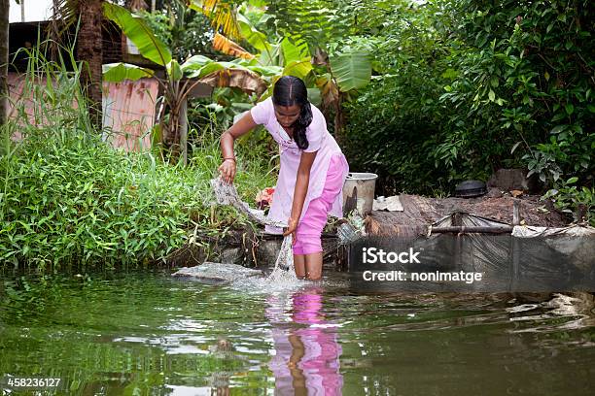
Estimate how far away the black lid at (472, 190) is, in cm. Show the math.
Opposite edges: (454, 189), (486, 188)
Actual span ~ 34.9 cm
Span in pixels = sqrt((486 - 454)**2 + (189 - 188)**2) = 32 px
Focal length ~ 710 px
Distance from the camera = focal length * actual span / span in pixels = 710 * 34.9 / 32 = 774.3 cm
